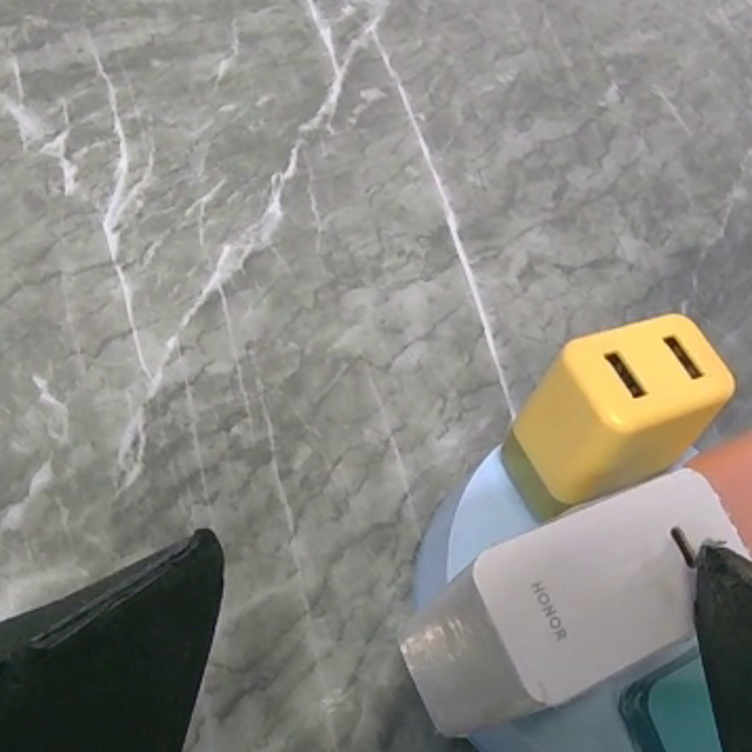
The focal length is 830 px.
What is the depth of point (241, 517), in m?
0.214
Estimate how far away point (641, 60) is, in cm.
35.4
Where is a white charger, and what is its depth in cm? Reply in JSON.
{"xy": [578, 599], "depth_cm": 14.3}
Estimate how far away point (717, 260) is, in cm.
32.1
